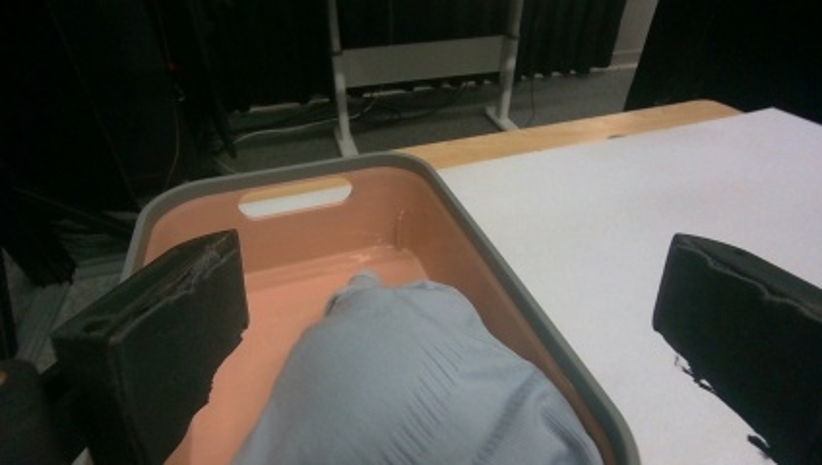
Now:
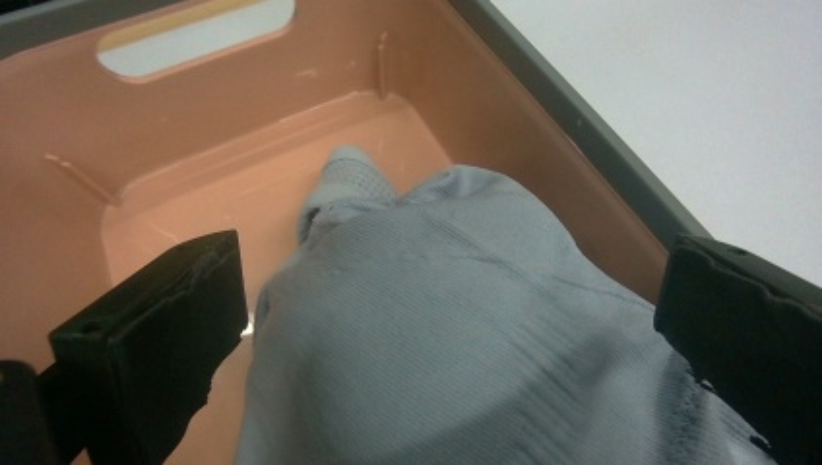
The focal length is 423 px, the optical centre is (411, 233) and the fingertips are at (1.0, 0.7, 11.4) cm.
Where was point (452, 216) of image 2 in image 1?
[411, 293]
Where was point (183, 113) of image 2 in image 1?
[273, 241]
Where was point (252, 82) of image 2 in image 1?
[319, 228]
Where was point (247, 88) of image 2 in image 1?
[315, 231]
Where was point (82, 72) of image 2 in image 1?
[227, 211]
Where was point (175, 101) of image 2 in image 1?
[271, 233]
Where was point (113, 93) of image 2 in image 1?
[239, 224]
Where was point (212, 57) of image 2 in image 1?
[300, 210]
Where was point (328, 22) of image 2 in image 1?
[370, 200]
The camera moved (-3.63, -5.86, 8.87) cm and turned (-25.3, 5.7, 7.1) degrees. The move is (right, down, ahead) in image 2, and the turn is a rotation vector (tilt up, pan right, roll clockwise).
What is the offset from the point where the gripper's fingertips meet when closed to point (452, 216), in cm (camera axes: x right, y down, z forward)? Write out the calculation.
Same point in image 1: (411, 293)
Lens distortion: small
Corrected for the turn = (411, 293) rotated by (25.3, -5.7, -7.1) degrees = (363, 104)
Parallax in y = 104 − 216 = -112 px
Pixels from centre = 104 − 233 = -129 px
Depth = (focal length × move down − pixels from centre × move ahead) ÷ parallax = (423 × (-5.86) − (-129) × 8.87) ÷ (-112) = (-2478.78 − (-1144.23)) ÷ (-112) = -1334.55 ÷ (-112) = 11.9 cm
Right of the camera = (x − centre x) × depth ÷ focal length = (452 − 411) × 11.9 ÷ 423 = 1.2 cm
Down from the camera = (y − centre y) × depth ÷ focal length = (216 − 233) × 11.9 ÷ 423 = -0.5 cm
Offset = (right, down, depth) − fingertips = (1.2, -0.5, 11.9) − (1.0, 0.7, 11.4) = (0.2, -1.2, 0.5) cm
Between the fingers? maybe
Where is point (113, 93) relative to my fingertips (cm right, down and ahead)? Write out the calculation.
Same point in image 1: (239, 224)
Lens distortion: small
Corrected for the turn = (239, 224) rotated by (25.3, -5.7, -7.1) degrees = (153, 46)
Parallax in y = 46 − 93 = -47 px
Pixels from centre = 46 − 233 = -187 px
Depth = (focal length × move down − pixels from centre × move ahead) ÷ parallax = (423 × (-5.86) − (-187) × 8.87) ÷ (-47) = (-2478.78 − (-1658.69)) ÷ (-47) = -820.09 ÷ (-47) = 17.4 cm
Right of the camera = (x − centre x) × depth ÷ focal length = (113 − 411) × 17.4 ÷ 423 = -12.3 cm
Down from the camera = (y − centre y) × depth ÷ focal length = (93 − 233) × 17.4 ÷ 423 = -5.8 cm
Offset = (right, down, depth) − fingertips = (-12.3, -5.8, 17.4) − (1.0, 0.7, 11.4) = (-13.3, -6.5, 6.0) cm
Between the fingers? no
